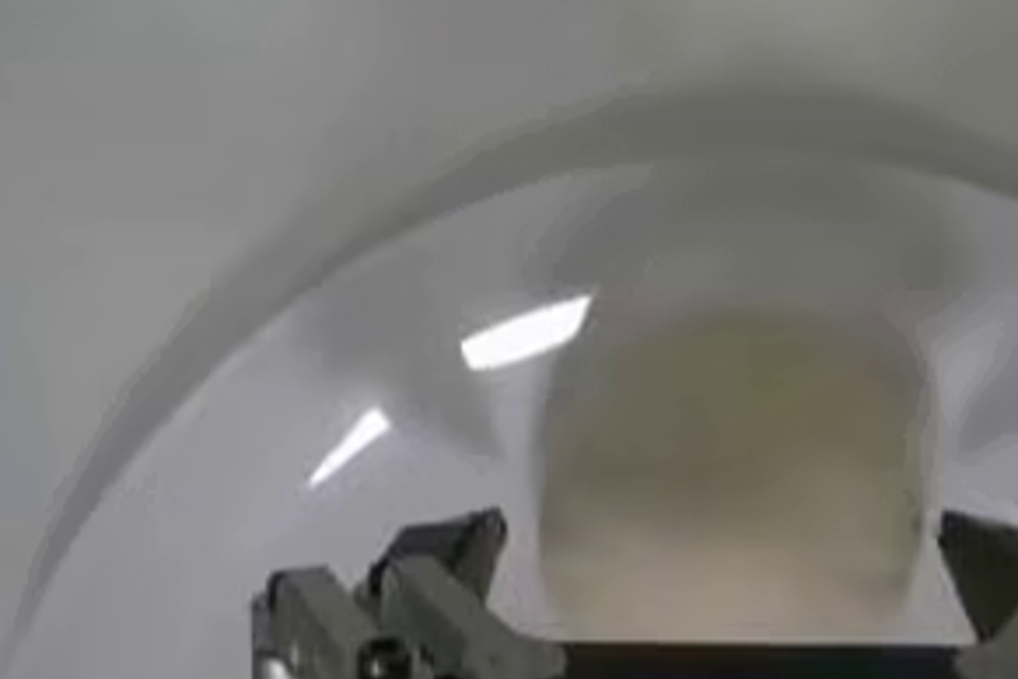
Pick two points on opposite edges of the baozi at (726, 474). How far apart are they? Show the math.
Physical size ≈ 8.7 cm
Endpoints: (536, 474), (932, 474)
Size in the image = 932 − 536 = 396 px
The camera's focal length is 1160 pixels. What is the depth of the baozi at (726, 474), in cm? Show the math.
Depth = focal length × physical size / size in the image = 1160 × 8.7 / 396 = 25.5 cm
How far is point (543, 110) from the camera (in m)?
0.273
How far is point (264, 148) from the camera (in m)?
0.272
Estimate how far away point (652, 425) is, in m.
0.256
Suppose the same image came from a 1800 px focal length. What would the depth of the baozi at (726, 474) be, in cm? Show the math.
Depth = focal length × physical size / size in the image = 1800 × 8.7 / 396 = 39.5 cm
